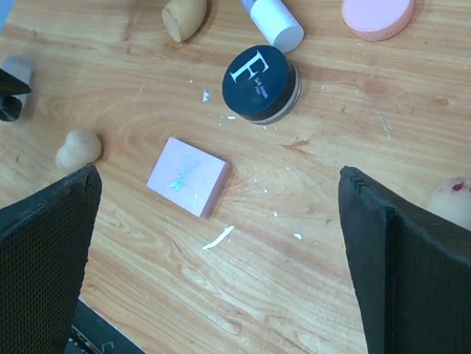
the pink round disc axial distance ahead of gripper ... 21.3 centimetres
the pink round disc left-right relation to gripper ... right
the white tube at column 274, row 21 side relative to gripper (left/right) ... right
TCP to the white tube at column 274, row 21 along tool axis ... 22.8 centimetres
